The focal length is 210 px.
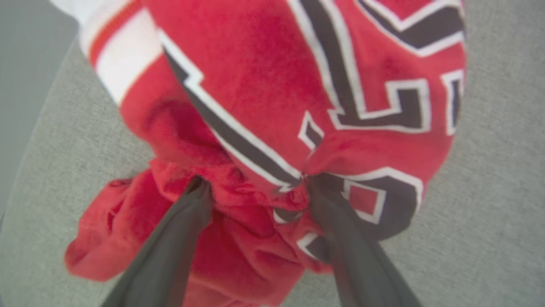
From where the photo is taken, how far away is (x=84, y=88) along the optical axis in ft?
0.439

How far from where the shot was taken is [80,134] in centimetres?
13.4

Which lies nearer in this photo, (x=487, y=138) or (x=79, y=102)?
(x=487, y=138)

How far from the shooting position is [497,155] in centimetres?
11.1

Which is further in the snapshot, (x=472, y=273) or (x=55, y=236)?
(x=55, y=236)

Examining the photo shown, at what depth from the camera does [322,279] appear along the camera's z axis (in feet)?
0.376

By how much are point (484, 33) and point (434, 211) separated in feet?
0.363

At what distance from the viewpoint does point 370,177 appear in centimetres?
7.6

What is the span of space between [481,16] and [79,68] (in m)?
0.259

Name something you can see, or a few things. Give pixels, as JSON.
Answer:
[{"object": "crumpled red jersey", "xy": [276, 106]}]

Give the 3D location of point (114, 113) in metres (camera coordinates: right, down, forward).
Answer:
(-0.100, -0.021, 0.131)

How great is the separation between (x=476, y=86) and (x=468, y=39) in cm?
2.9

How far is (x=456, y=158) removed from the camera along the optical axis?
0.368 feet

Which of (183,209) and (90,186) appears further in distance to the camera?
(90,186)

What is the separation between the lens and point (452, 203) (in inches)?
4.38

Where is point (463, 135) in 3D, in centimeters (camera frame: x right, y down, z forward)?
(10.8, -0.6, 11.3)

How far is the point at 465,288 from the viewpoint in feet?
0.360
